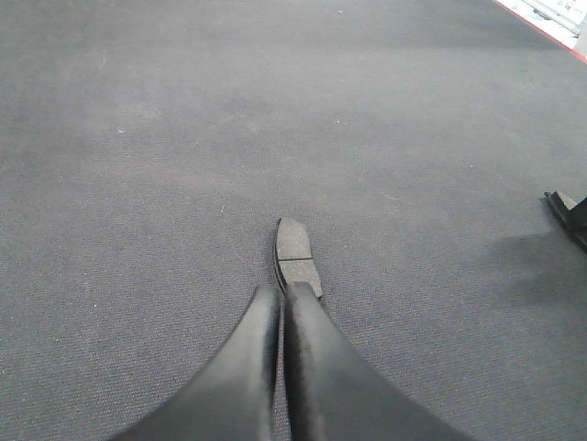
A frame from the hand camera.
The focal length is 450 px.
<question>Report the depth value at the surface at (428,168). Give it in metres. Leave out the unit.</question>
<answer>0.56</answer>
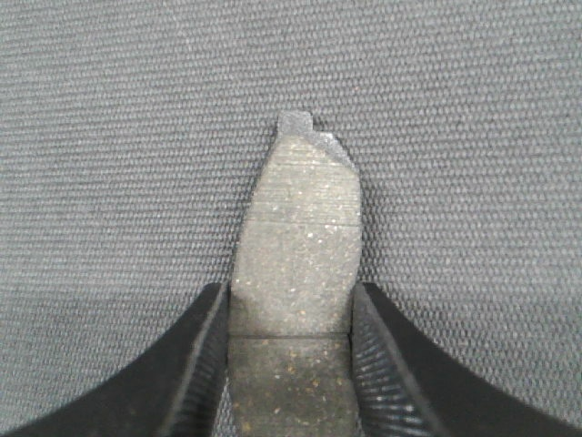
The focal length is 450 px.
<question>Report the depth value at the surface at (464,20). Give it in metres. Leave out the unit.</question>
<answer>0.13</answer>
